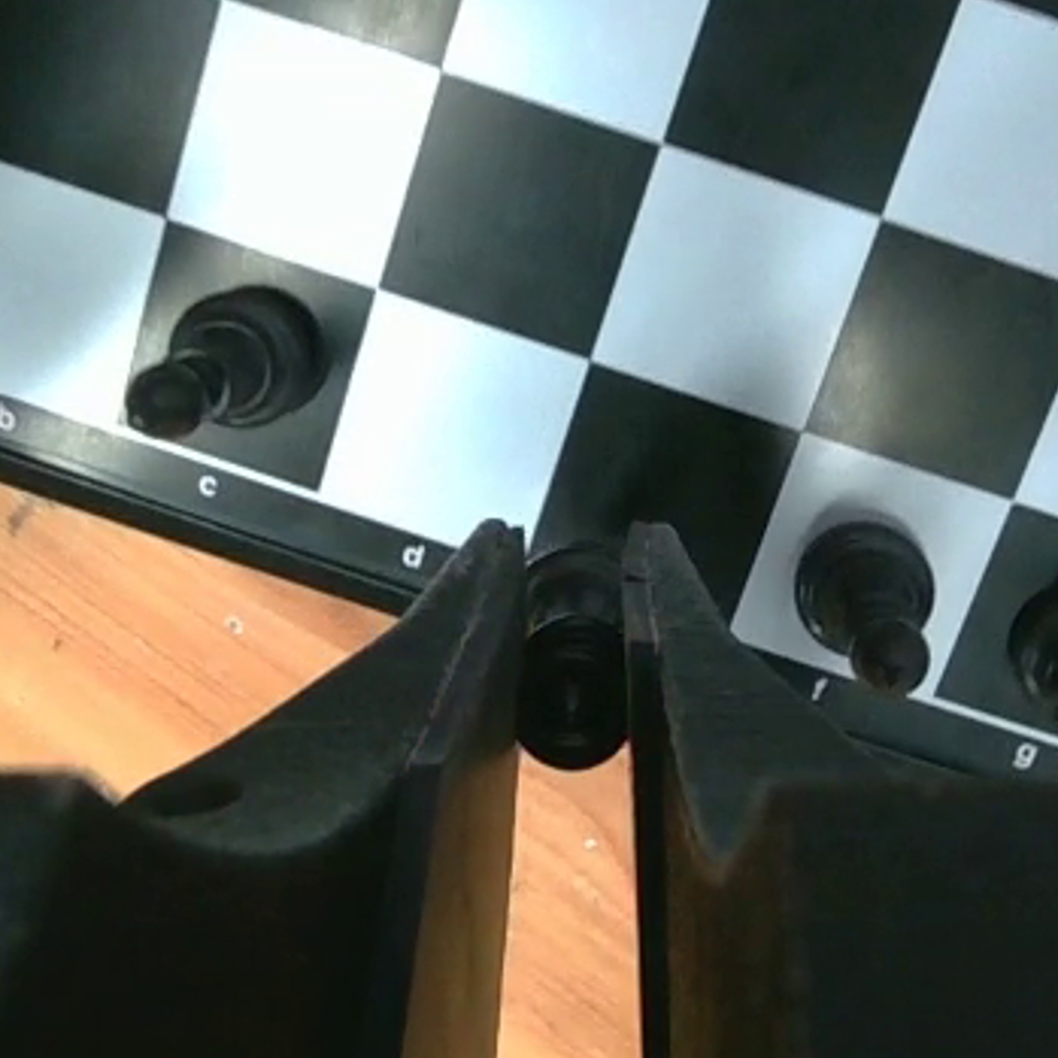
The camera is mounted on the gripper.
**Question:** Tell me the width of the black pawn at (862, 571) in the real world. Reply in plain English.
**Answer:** Maybe 18 mm.

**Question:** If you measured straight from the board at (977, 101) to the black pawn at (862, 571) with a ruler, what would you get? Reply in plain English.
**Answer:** About 66 mm apart.

